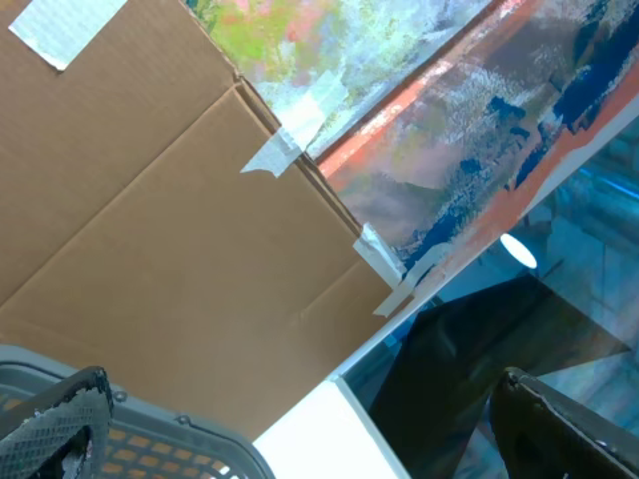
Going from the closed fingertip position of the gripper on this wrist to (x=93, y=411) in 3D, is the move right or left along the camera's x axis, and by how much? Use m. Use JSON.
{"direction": "left", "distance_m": 0.041}

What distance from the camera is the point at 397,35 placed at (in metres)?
0.53

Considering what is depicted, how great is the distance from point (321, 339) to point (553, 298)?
1.599ft

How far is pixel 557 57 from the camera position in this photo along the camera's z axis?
0.69m

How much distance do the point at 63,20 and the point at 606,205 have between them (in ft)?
9.54

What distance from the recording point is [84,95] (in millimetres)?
388

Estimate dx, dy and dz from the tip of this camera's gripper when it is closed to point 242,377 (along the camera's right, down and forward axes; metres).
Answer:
(-0.130, 0.210, 0.662)

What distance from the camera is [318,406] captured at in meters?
0.90

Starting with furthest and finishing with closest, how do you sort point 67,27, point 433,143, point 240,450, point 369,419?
point 369,419 > point 433,143 > point 240,450 > point 67,27

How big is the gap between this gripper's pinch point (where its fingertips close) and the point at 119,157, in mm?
415

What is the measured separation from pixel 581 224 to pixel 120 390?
309.8 cm

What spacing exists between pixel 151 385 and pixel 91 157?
15.14 inches

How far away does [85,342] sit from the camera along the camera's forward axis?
547 millimetres

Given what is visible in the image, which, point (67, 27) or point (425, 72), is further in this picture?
point (425, 72)

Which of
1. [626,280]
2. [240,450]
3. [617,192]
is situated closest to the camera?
[240,450]

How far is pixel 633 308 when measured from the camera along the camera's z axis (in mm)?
2834

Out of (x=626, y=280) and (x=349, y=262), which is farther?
(x=626, y=280)

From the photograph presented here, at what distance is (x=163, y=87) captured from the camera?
0.42 m

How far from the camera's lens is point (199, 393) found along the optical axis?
2.369ft

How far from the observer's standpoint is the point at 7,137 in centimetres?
37.5

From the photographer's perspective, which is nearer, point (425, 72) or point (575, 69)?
point (425, 72)

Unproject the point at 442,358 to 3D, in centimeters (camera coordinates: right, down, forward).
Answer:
(28.6, 27.8, 102.2)

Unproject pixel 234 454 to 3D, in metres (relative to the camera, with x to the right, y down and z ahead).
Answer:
(-0.116, 0.293, 0.581)

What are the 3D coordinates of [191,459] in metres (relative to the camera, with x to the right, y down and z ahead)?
(-0.164, 0.280, 0.540)

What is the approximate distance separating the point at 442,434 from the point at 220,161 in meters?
0.70

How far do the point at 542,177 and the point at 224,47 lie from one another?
0.69 metres

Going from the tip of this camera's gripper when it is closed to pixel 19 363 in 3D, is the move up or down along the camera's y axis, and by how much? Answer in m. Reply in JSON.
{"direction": "down", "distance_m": 0.077}
